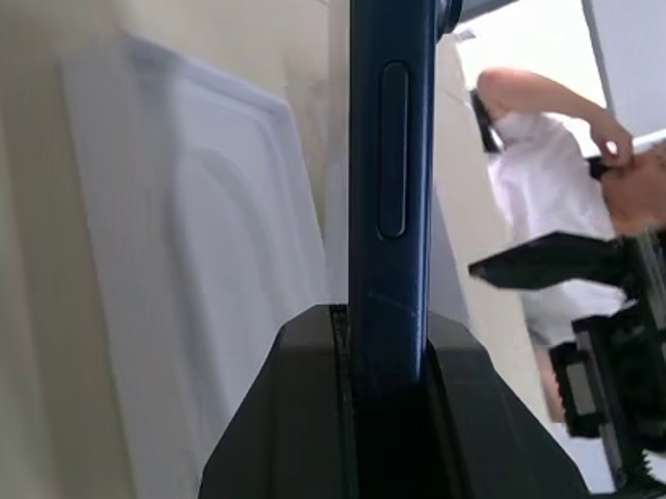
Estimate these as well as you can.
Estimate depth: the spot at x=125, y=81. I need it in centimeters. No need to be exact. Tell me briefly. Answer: In this image, the depth of the spot at x=125, y=81 is roughly 18 cm.
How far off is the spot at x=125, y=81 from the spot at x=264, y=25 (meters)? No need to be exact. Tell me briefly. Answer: The spot at x=264, y=25 and the spot at x=125, y=81 are 0.11 m apart.
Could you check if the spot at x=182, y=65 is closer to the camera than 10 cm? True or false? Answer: False
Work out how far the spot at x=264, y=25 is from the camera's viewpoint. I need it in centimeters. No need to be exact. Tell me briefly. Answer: The camera is separated from the spot at x=264, y=25 by 27 cm.
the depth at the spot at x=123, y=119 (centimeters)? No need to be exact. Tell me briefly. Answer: From the viewpoint of this photo, the spot at x=123, y=119 is 17 cm away.
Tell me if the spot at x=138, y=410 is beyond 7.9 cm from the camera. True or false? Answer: True
